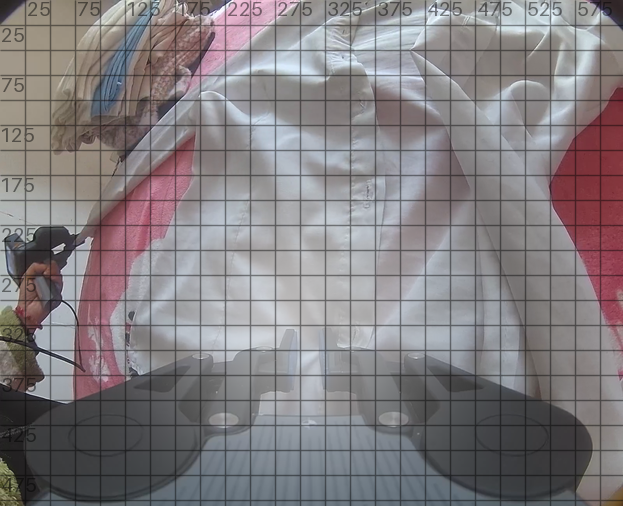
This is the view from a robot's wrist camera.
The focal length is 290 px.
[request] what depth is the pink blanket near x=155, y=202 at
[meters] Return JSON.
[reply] {"value_m": 0.32}
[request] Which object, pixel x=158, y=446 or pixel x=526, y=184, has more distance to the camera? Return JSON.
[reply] {"value": "pixel x=526, y=184"}
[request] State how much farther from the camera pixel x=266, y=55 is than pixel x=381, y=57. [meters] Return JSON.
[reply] {"value_m": 0.09}
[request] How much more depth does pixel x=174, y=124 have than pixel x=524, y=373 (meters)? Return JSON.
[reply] {"value_m": 0.24}
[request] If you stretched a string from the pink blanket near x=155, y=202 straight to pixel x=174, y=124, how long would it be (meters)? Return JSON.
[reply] {"value_m": 0.11}
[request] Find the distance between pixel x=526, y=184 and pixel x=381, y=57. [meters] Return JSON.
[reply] {"value_m": 0.17}
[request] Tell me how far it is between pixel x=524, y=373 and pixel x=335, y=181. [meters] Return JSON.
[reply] {"value_m": 0.15}
